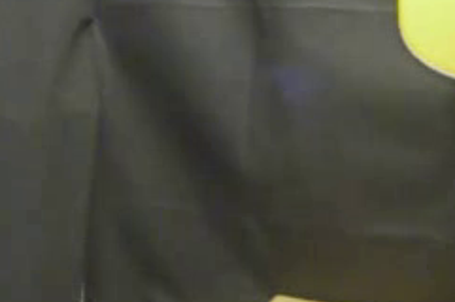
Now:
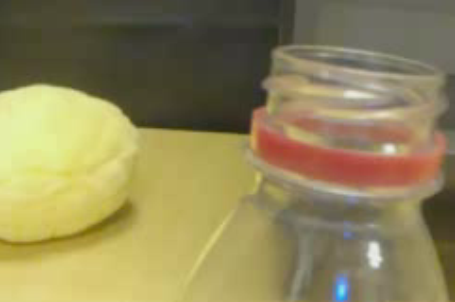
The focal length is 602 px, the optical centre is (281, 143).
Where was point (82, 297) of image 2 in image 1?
out of view
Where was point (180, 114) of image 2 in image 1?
out of view
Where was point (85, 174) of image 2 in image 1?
out of view
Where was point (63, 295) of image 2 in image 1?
out of view
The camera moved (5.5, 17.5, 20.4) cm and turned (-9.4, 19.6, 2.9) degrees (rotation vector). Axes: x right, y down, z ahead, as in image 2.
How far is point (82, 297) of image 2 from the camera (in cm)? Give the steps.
In image 1: out of view, so can't triangulate
Depth ~ 39.5 cm
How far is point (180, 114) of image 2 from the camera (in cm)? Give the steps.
In image 1: out of view, so can't triangulate
Depth ~ 77.9 cm
